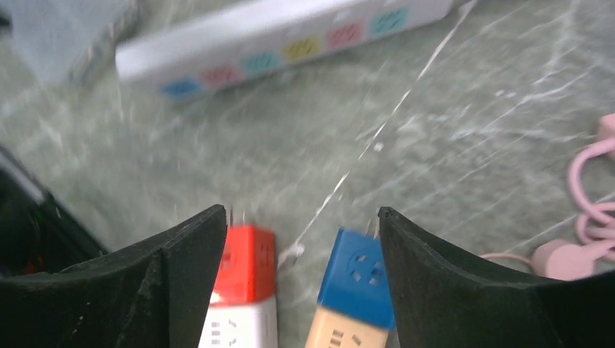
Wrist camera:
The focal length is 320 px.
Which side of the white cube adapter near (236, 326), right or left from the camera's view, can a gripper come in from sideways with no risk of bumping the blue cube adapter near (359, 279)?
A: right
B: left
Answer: B
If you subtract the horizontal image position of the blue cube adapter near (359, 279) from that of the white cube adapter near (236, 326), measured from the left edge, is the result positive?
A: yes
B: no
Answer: B
